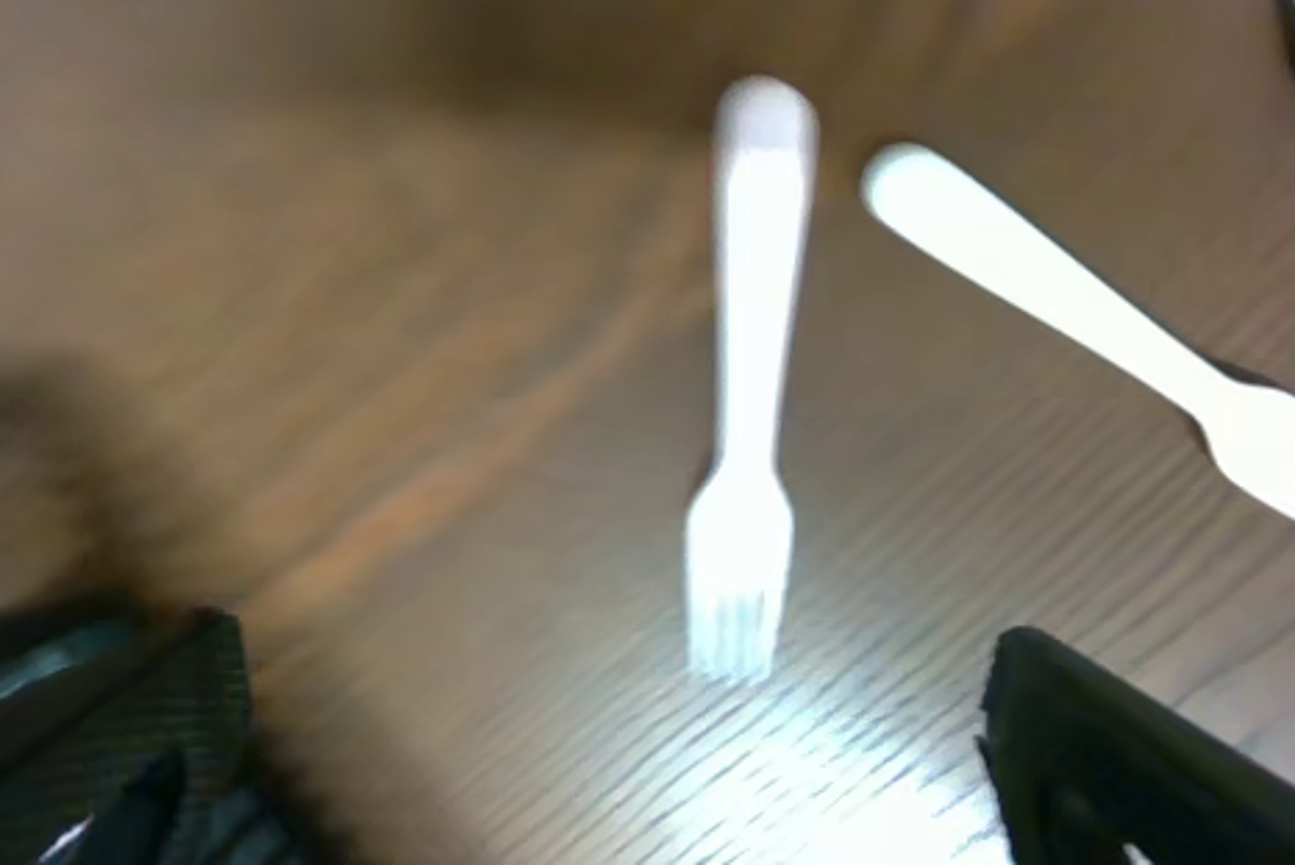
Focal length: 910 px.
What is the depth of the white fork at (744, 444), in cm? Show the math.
Physical span ≈ 16.9 cm
Edge pixels: (730, 680), (767, 78)
Apparent span = sqrt((767 - 730)^2 + (680 - 78)^2) = 603 px
Depth = focal length * physical span / apparent span = 910 * 16.9 / 603 = 25.5 cm
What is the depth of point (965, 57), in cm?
24.2
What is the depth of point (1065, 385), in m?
0.240
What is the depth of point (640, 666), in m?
0.258
